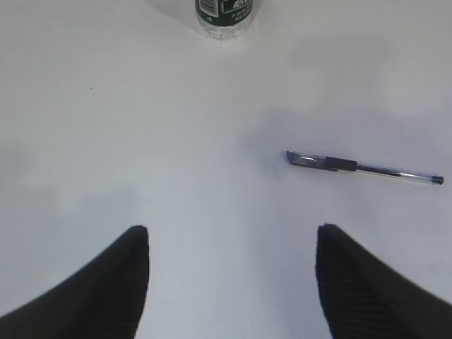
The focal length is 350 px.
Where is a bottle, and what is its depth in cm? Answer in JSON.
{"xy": [224, 18], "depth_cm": 34.1}
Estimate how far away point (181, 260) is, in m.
0.321
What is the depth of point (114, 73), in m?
0.370
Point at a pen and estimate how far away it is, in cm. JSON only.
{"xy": [313, 162], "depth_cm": 33.9}
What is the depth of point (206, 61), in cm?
37.4
